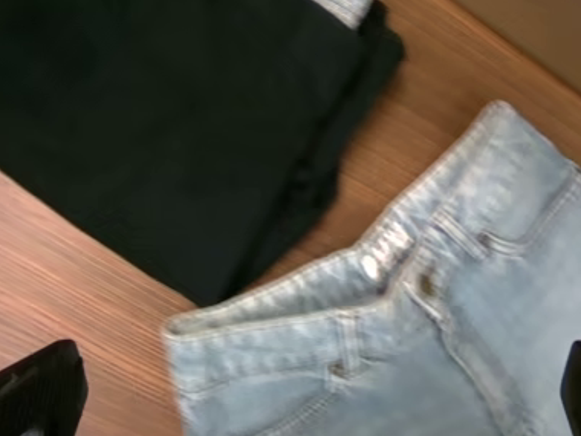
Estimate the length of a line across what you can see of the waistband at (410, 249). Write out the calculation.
Real span ~ 31.7 cm
Endpoints: (202, 390), (557, 151)
Span in pixels = sqrt((557 - 202)**2 + (390 - 151)**2) = 428 px
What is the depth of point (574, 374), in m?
0.093
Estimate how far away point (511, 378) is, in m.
0.380
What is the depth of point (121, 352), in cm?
33.6
